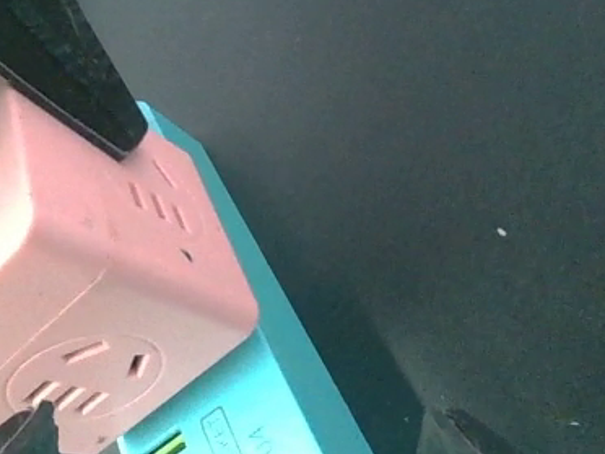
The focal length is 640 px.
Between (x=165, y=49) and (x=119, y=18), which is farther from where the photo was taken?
(x=119, y=18)

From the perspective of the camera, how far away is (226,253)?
137 millimetres

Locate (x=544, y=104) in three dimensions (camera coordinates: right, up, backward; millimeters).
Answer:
(61, 31, -169)

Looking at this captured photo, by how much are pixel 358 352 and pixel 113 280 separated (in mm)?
83

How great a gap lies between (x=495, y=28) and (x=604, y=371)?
0.097 meters

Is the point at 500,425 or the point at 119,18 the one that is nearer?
the point at 500,425

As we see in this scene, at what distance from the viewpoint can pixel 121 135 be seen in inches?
4.80

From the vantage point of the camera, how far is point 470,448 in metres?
0.081

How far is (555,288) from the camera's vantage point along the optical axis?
15.1 cm

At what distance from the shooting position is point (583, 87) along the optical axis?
166mm

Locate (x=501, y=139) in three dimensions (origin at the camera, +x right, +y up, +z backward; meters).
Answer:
(0.051, 0.023, -0.171)

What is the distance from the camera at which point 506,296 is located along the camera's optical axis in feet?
0.510

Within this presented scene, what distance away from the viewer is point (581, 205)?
15.5cm

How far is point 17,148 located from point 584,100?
134mm

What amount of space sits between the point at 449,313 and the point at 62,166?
9.9cm

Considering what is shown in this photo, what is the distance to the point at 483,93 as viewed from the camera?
17.9cm

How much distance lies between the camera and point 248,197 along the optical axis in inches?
8.06

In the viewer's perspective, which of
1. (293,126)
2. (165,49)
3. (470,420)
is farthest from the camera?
(165,49)

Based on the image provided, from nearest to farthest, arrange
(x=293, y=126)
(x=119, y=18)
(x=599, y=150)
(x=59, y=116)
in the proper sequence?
(x=59, y=116)
(x=599, y=150)
(x=293, y=126)
(x=119, y=18)

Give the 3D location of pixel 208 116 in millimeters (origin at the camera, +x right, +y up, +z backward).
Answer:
(-34, 40, -229)

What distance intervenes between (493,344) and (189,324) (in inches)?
2.91

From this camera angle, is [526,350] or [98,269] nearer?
[98,269]

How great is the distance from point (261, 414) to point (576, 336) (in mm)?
70
